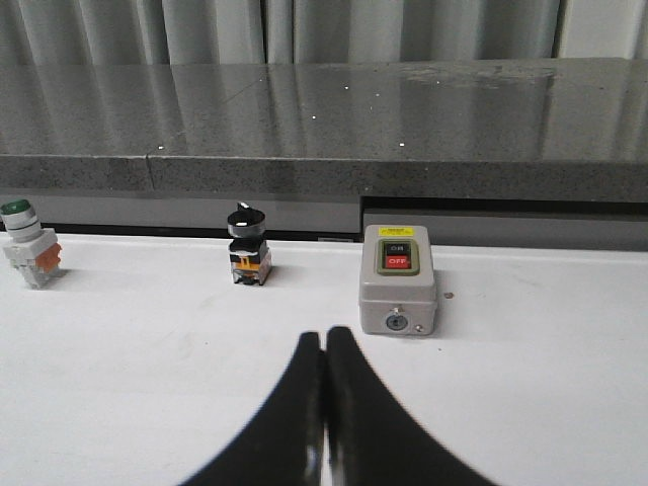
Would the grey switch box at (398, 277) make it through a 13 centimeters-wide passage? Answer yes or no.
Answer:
yes
